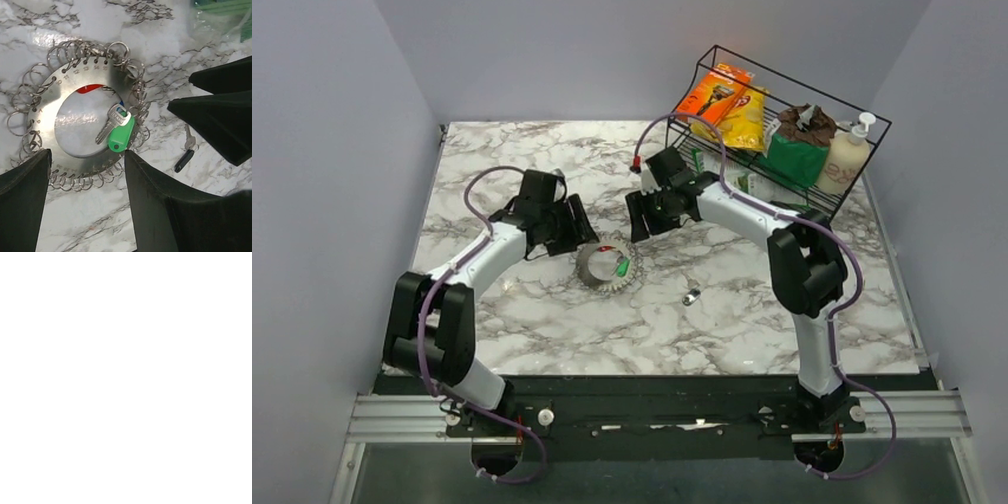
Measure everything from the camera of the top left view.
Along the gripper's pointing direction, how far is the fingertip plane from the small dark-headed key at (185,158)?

10.1cm.

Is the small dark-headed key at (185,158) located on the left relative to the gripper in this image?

No.

